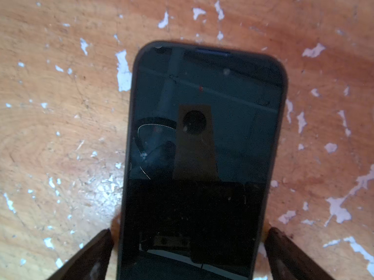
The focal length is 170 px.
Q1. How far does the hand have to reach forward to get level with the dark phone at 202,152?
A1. 0.015 m

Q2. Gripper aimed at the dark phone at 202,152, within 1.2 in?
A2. nope

